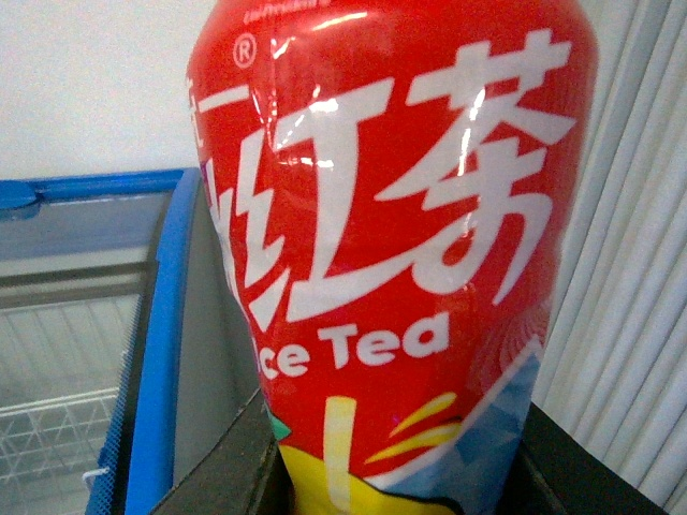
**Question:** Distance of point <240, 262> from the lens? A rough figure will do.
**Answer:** Point <240, 262> sits about 7 cm away.

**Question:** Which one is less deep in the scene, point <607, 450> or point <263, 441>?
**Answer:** Point <263, 441> is in front.

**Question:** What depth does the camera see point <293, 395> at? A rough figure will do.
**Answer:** It's 6 cm away.

